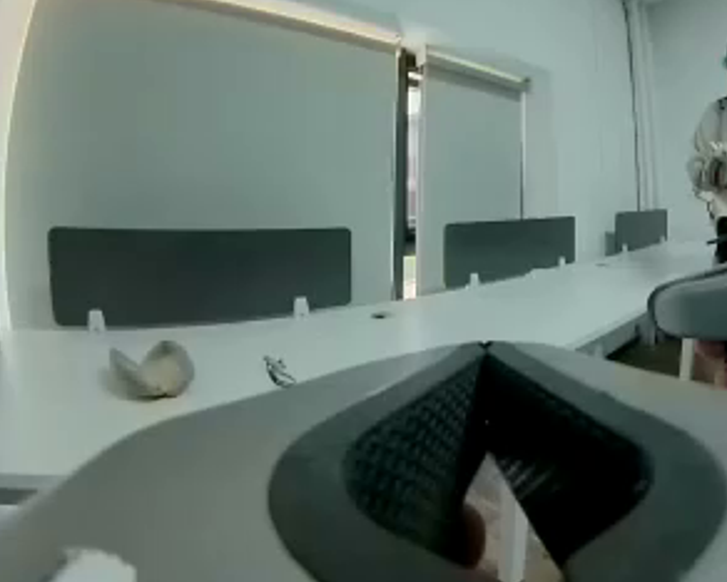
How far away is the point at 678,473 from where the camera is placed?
0.048 meters

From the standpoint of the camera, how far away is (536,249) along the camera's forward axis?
1.463 meters

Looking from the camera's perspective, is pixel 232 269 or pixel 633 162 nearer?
pixel 232 269

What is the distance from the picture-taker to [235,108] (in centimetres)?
109.1

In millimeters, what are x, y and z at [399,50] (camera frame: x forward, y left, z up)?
(1240, -91, 898)

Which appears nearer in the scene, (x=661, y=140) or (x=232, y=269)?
(x=232, y=269)

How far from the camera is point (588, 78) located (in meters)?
1.599

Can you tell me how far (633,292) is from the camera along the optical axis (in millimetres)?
1048

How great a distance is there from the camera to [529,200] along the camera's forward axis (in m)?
1.686

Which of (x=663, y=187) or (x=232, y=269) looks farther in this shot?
(x=663, y=187)

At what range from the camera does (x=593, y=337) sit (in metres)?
0.800

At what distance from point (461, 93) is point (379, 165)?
0.531m

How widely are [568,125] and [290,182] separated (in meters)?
1.434

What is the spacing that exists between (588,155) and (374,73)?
4.272 feet

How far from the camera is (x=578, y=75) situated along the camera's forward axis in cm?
156.9

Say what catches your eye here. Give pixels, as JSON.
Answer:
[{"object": "case", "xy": [148, 369]}]

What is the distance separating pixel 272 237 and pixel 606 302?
3.257 ft

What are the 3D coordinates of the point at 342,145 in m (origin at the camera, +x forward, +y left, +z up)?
(1.247, 0.090, 0.485)
